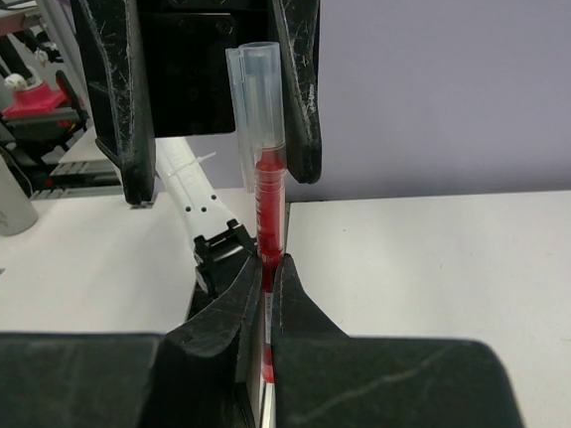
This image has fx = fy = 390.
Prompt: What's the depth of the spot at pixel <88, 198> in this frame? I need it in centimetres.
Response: 86.2

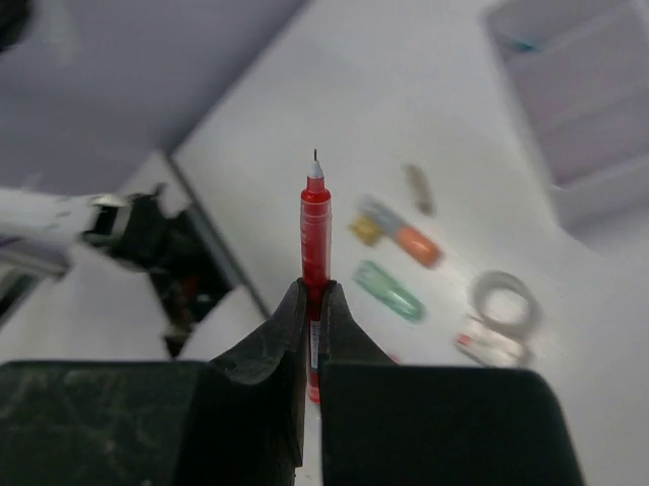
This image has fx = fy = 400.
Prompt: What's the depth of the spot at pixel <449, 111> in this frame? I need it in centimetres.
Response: 45.6

